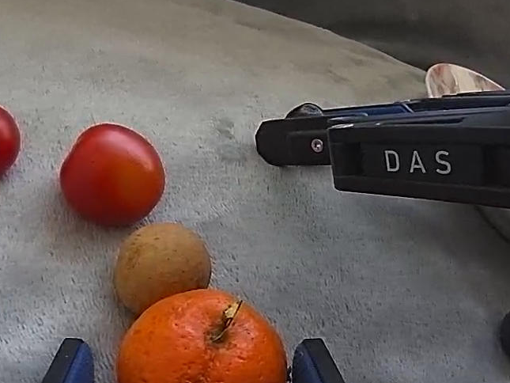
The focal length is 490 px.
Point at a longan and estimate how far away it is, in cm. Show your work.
Position in the image: (163, 264)
Endpoints: (112, 283), (206, 243)
Apparent span = √((206 - 112)² + (283 - 243)²) = 102 px
Physical span ≈ 2.8 cm
Distance = focal length · physical span / apparent span = 490 · 2.8 / 102 = 13.5 cm
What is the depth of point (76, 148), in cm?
14.4
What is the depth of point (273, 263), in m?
0.164
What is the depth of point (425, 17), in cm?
33.4
